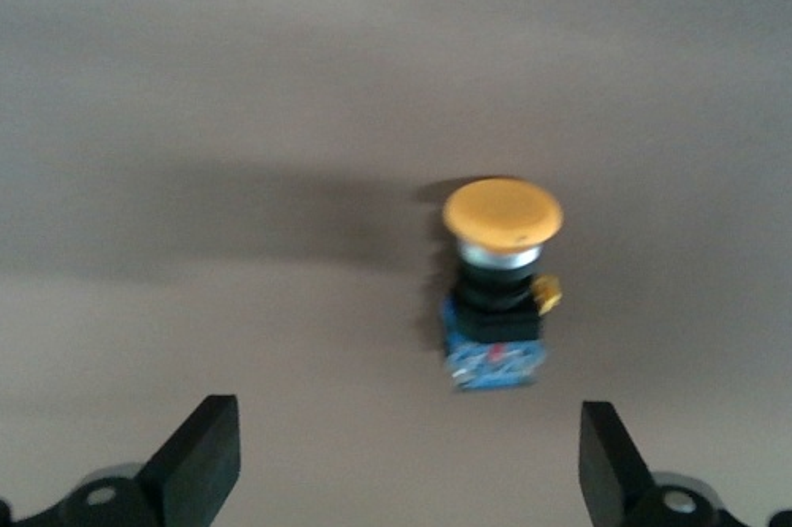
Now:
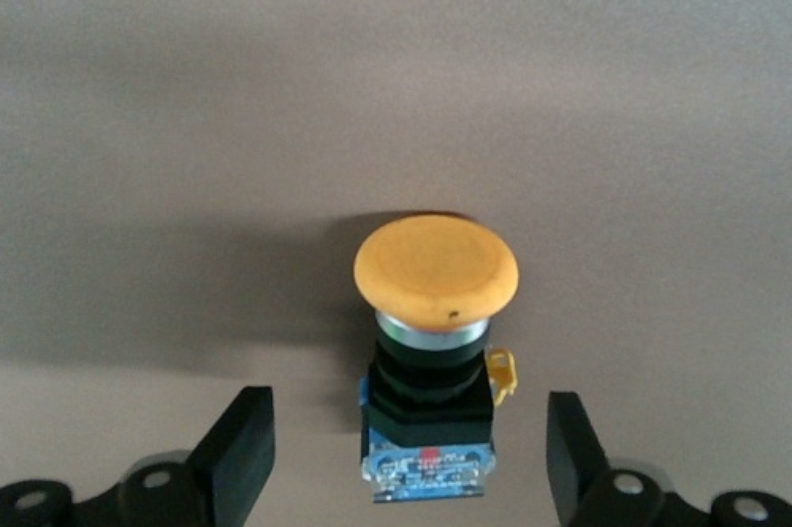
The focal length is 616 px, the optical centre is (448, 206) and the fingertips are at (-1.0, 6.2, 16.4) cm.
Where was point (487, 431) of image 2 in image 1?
[539, 330]
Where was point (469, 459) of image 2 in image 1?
[526, 354]
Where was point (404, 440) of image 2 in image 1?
[480, 338]
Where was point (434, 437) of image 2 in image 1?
[501, 335]
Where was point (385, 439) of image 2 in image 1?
[466, 338]
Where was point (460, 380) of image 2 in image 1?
[519, 292]
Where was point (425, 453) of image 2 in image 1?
[494, 349]
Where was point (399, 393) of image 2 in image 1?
[475, 303]
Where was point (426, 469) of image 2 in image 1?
[495, 362]
